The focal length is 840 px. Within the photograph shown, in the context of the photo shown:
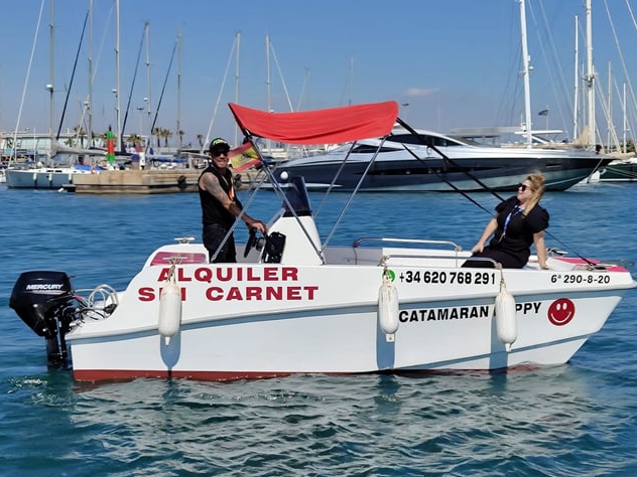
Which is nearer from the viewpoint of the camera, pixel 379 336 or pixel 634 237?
pixel 379 336

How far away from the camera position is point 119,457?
6.19 metres

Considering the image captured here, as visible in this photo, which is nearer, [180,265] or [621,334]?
[180,265]

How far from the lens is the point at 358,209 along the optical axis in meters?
37.0

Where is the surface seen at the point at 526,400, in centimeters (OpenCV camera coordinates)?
(184, 143, 745)

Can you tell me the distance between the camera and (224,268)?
24.3ft

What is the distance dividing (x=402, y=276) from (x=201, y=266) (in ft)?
5.89

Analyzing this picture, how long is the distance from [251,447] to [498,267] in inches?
113

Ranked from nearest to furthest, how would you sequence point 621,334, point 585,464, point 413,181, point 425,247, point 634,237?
point 585,464, point 621,334, point 425,247, point 634,237, point 413,181

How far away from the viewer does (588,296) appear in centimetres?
801

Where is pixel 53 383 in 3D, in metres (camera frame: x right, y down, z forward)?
(-2.50, 1.38, 7.92)

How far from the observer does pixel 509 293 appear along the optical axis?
766 cm

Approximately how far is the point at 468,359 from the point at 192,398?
2.60 m

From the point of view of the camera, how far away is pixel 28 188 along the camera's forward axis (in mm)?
61683

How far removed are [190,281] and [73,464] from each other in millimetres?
1956

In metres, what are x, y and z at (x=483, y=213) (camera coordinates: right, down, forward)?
(6.55, -0.98, 33.56)

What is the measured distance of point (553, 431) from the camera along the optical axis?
673 cm

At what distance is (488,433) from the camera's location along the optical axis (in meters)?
6.66

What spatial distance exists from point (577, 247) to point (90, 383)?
49.8ft

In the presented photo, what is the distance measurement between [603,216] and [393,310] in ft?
82.4

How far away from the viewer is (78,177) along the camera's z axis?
53166mm

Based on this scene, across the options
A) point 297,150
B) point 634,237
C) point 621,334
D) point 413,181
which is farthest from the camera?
point 297,150
